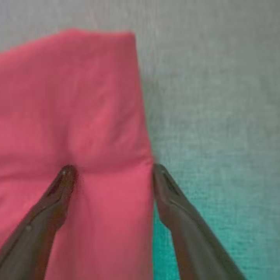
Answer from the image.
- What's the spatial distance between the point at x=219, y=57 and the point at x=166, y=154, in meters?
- 0.068 meters
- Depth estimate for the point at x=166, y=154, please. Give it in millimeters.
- 114 millimeters
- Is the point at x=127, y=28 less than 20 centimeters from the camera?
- yes
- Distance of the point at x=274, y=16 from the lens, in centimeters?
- 13.6 centimeters
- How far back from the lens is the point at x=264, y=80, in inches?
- 4.8 inches
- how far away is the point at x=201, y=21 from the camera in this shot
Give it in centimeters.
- 13.7 centimeters
